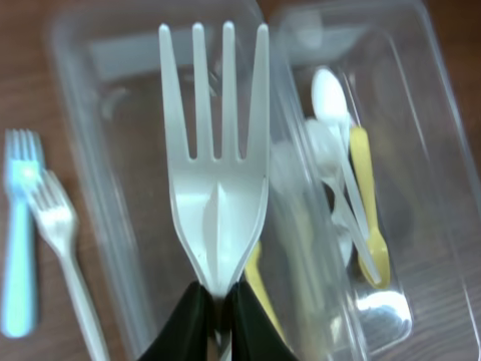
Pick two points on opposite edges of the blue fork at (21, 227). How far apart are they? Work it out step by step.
Physical size: about 16.1 cm
Edge pixels: (18, 337), (25, 131)
Size in pixels = sqrt((25 - 18)^2 + (337 - 131)^2) = 206 px
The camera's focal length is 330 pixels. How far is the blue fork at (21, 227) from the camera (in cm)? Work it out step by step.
Distance = focal length * physical size / size in pixels = 330 * 16.1 / 206 = 25.8 cm
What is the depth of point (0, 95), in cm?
26.5
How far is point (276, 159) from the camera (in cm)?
29.9
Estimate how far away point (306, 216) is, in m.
0.31
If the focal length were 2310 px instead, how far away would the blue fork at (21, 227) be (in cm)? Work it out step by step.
Distance = focal length * physical size / size in pixels = 2310 * 16.1 / 206 = 180.5 cm
